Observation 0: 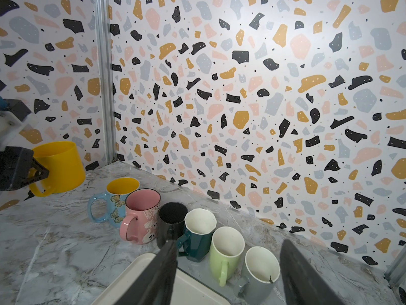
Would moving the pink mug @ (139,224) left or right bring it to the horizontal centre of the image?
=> Right
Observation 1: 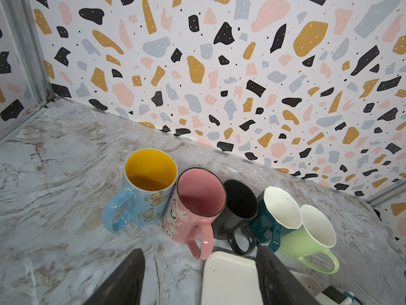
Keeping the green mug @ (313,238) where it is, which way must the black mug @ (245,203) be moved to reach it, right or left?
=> Right
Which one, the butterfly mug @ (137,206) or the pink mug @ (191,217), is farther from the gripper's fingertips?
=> The butterfly mug
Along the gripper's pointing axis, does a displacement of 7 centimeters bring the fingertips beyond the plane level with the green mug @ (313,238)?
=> No
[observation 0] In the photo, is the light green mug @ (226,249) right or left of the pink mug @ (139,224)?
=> Right
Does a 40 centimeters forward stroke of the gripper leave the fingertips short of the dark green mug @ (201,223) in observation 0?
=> No
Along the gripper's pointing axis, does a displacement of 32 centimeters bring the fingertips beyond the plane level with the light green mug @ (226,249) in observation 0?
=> Yes
